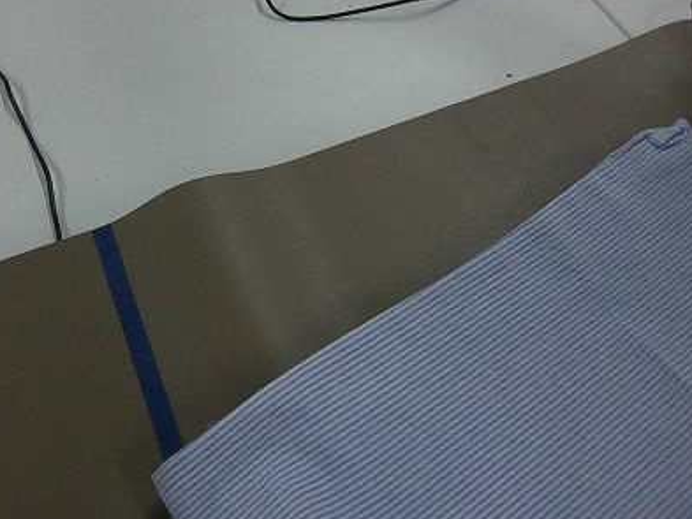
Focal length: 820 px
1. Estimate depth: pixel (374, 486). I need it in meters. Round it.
roughly 0.33 meters
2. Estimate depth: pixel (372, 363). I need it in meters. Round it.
roughly 0.36 meters
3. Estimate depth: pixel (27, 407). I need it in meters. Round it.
roughly 0.36 meters
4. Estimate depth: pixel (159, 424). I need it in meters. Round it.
roughly 0.35 meters
